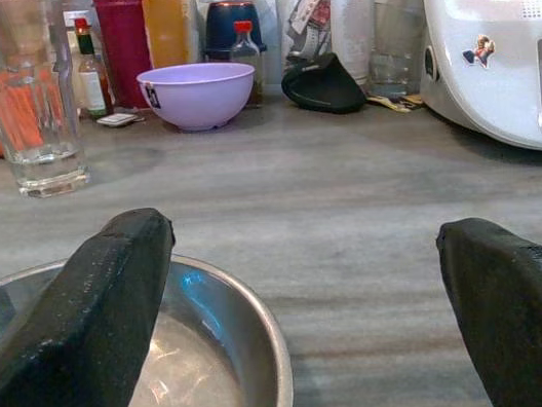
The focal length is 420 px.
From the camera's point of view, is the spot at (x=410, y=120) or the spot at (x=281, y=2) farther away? The spot at (x=281, y=2)
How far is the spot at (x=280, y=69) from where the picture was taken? Approx. 612 millimetres
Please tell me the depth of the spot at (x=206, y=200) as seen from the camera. Approx. 329 millimetres
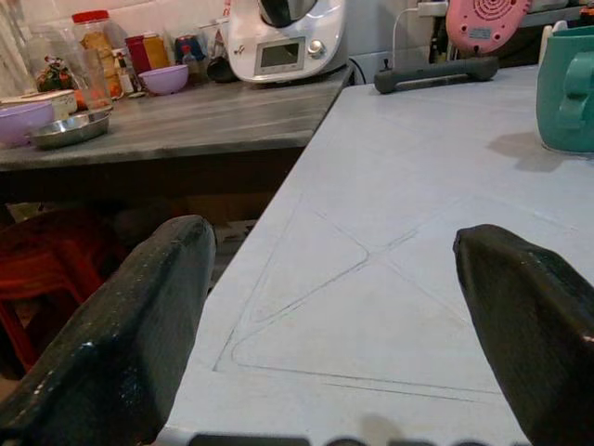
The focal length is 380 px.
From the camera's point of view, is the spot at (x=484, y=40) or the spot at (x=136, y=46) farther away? The spot at (x=136, y=46)
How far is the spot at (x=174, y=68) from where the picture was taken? Approx. 1121 millimetres
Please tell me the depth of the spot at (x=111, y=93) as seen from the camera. Approx. 1164 millimetres
